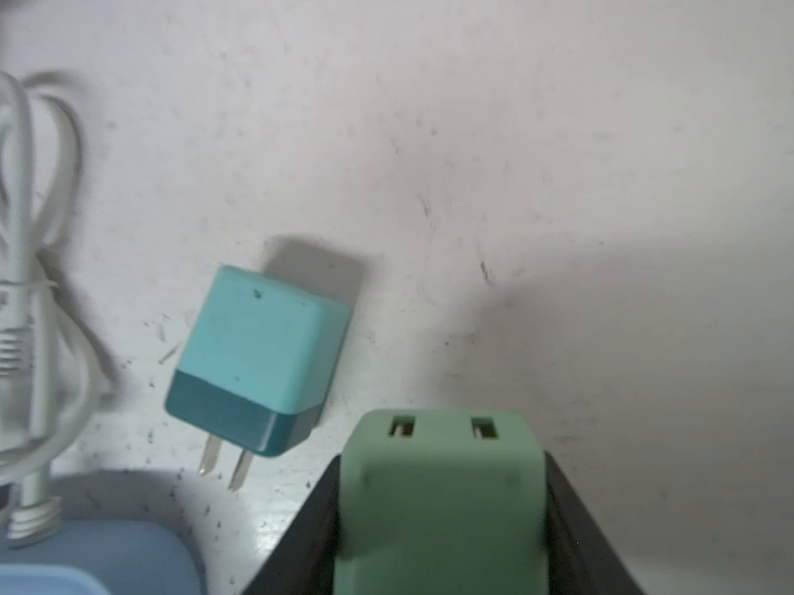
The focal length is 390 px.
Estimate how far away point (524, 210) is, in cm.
13.7
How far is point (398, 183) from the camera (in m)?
0.144
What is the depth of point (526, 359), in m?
0.130
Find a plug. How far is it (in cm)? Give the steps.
Pixel: (256, 365)
Edge pixels: (179, 358), (321, 408)
Apparent size = √((321 − 179)² + (408 − 358)²) = 151 px
True size ≈ 4.4 cm
Depth = focal length × true size / apparent size = 390 × 4.4 / 151 = 11.4 cm
